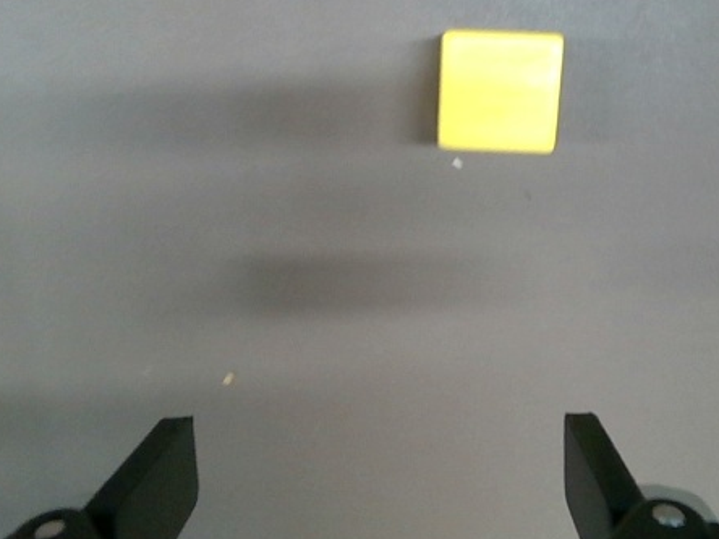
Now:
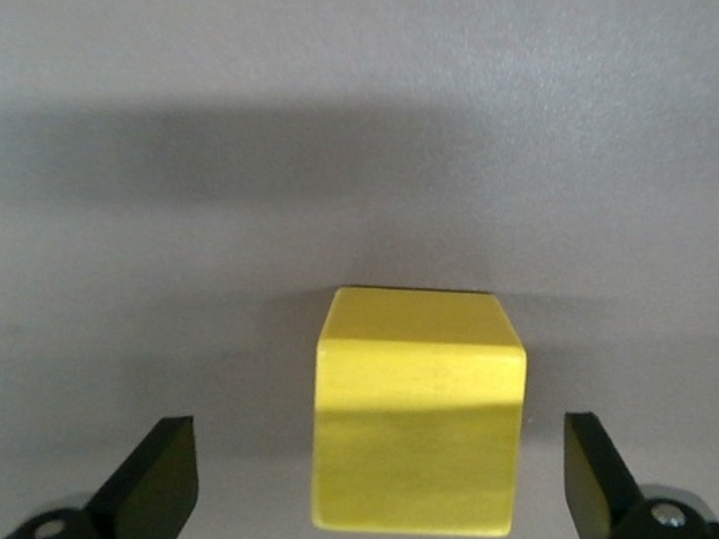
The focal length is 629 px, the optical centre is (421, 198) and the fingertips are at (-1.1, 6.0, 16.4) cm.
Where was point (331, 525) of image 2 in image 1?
[450, 143]
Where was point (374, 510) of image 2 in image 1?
[473, 133]
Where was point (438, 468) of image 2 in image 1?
[509, 108]
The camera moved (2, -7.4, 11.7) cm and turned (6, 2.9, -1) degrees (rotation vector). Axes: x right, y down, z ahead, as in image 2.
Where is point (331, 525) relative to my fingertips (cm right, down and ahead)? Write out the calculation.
In image 1: (450, 143)
Lens distortion: small
With the camera's turn undone = (450, 143) rotated by (-6, -2.9, 1) degrees = (418, 209)
Shift in y = 209 − 525 = -316 px
Pixels from centre = 209 − 198 = 11 px
Depth = (focal length × move down − pixels from centre × move ahead) ÷ shift = (629 × (-7.4) − 11 × 11.7) ÷ (-316) = (-4654.6 − 128.7) ÷ (-316) = -4783.3 ÷ (-316) = 15.1 cm
Right of the camera = (x − centre x) × depth ÷ focal length = (331 − 421) × 15.1 ÷ 629 = -2.2 cm
Down from the camera = (y − centre y) × depth ÷ focal length = (525 − 198) × 15.1 ÷ 629 = 7.9 cm
From the fingertips = (right, down, depth) − fingertips = (-2.2, 7.9, 15.1) − (-1.1, 6.0, 16.4) = (-1.1, 1.9, -1.3) cm
Between the fingers? maybe
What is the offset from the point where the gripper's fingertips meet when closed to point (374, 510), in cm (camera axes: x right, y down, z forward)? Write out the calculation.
In image 1: (473, 133)
Lens distortion: small
With the camera's turn undone = (473, 133) rotated by (-6, -2.9, 1) degrees = (441, 200)
Shift in y = 200 − 510 = -310 px
Pixels from centre = 200 − 198 = 2 px
Depth = (focal length × move down − pixels from centre × move ahead) ÷ shift = (629 × (-7.4) − 2 × 11.7) ÷ (-310) = (-4654.6 − 23.4) ÷ (-310) = -4678 ÷ (-310) = 15.1 cm
Right of the camera = (x − centre x) × depth ÷ focal length = (374 − 421) × 15.1 ÷ 629 = -1.1 cm
Down from the camera = (y − centre y) × depth ÷ focal length = (510 − 198) × 15.1 ÷ 629 = 7.5 cm
From the fingertips = (right, down, depth) − fingertips = (-1.1, 7.5, 15.1) − (-1.1, 6.0, 16.4) = (0.0, 1.5, -1.3) cm
Between the fingers? maybe
